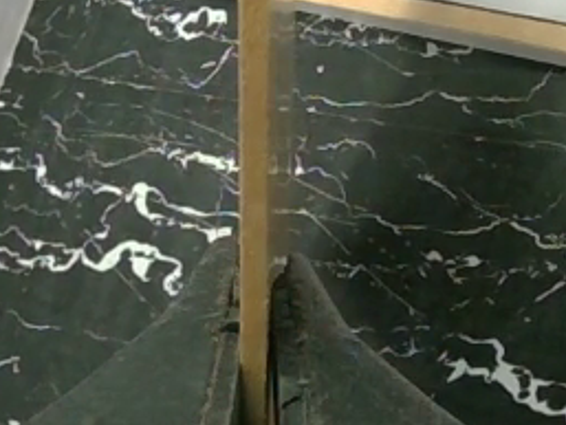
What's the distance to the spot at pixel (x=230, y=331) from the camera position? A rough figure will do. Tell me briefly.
4 inches or so.
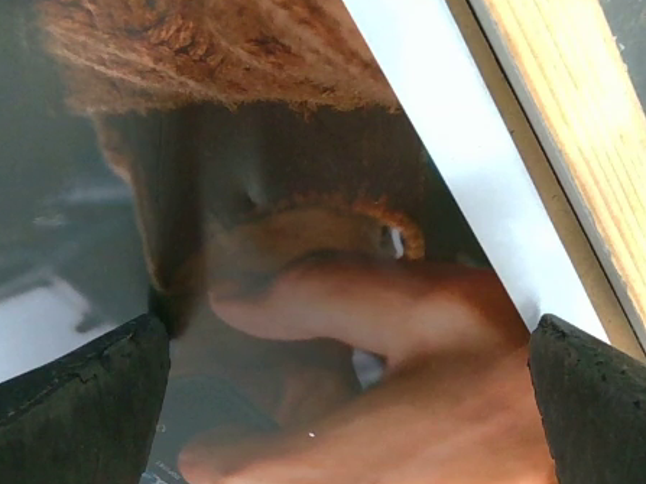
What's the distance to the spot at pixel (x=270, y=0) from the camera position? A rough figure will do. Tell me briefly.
4 inches or so.
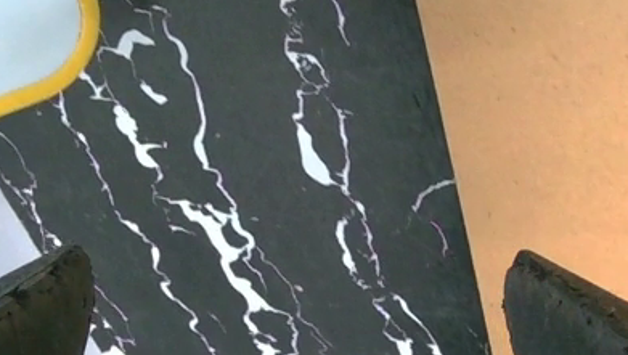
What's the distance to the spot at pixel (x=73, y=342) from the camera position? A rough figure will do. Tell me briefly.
5 inches or so.
